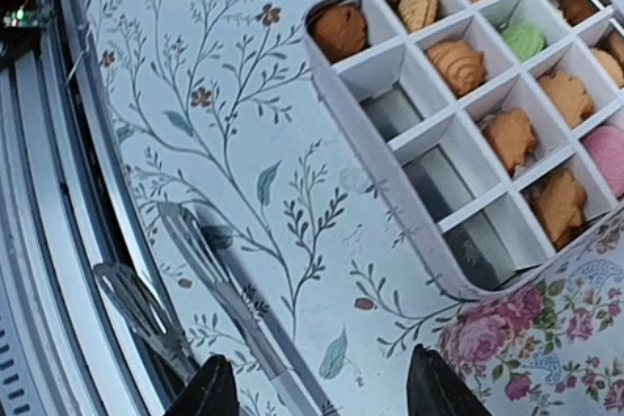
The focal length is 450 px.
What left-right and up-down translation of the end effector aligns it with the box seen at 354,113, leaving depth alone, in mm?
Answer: right: 18 millimetres and up: 7 millimetres
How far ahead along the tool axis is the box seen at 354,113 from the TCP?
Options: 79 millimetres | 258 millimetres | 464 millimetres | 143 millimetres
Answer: 143 millimetres
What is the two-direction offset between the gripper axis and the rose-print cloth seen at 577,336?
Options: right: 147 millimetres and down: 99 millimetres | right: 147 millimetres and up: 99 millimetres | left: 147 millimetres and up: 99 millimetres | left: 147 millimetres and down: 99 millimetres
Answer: right: 147 millimetres and down: 99 millimetres
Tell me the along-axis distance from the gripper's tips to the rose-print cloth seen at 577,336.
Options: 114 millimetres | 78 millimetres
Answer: 78 millimetres
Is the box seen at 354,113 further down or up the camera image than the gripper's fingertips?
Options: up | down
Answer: up
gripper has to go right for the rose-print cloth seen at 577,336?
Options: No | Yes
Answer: Yes
